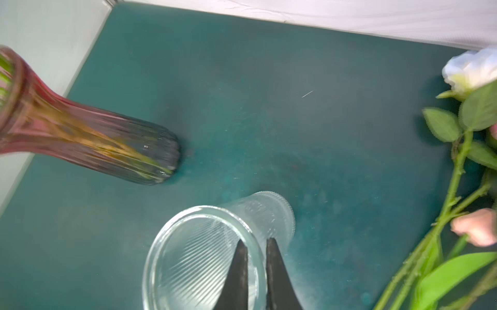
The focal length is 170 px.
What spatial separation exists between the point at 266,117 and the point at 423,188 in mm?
252

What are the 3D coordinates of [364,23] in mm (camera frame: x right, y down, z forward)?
(204, -219, 318)

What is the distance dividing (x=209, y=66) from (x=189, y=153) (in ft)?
0.605

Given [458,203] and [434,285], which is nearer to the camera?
[434,285]

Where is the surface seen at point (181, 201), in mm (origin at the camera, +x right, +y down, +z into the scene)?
(-129, 84, 319)

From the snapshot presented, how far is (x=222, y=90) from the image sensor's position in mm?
357

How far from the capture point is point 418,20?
0.925 feet

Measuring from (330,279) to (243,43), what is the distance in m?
0.426

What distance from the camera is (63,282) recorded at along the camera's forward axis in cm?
33.3

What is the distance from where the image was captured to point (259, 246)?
0.275 ft

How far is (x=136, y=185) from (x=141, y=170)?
92 mm

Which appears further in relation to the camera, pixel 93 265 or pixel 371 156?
pixel 93 265

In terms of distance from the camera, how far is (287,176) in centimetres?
28.9

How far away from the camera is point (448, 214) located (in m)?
0.230

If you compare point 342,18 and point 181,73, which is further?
point 181,73

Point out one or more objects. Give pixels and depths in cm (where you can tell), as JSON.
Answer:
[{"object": "dark ribbed vase", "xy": [94, 145], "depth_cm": 21.7}, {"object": "clear ribbed glass vase", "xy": [204, 255]}]

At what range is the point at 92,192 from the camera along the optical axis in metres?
0.367

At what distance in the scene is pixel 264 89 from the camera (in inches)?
13.26
